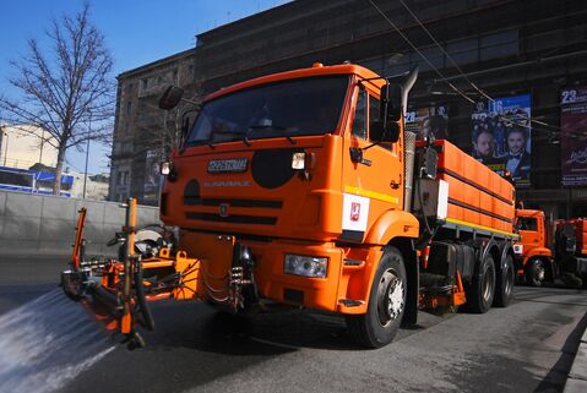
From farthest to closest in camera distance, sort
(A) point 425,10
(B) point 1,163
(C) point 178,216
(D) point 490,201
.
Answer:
1. (B) point 1,163
2. (A) point 425,10
3. (D) point 490,201
4. (C) point 178,216

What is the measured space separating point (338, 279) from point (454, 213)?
3587mm

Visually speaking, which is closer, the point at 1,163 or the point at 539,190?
the point at 539,190

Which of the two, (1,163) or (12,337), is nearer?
(12,337)

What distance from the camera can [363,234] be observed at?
15.2 ft

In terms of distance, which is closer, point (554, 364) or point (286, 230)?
point (286, 230)

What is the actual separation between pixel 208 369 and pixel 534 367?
134 inches

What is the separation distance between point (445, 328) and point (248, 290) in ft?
11.9

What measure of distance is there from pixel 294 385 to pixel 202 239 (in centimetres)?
165

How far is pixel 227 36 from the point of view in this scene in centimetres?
4739

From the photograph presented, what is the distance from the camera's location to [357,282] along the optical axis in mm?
4540

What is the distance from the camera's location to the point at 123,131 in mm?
53891

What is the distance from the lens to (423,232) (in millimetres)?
6225

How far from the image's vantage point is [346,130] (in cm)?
452

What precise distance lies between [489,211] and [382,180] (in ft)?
17.2

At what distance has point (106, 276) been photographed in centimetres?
363

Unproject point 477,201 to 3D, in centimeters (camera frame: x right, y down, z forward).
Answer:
(319, 10, 865)

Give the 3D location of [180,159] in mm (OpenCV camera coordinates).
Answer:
(-1348, -435, 5336)

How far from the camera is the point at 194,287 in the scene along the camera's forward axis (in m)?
4.13

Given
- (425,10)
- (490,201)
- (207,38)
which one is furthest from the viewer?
(207,38)

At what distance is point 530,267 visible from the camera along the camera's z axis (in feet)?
54.6

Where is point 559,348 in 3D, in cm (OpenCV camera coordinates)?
(324, 189, 609)

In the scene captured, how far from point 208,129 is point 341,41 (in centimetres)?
3656
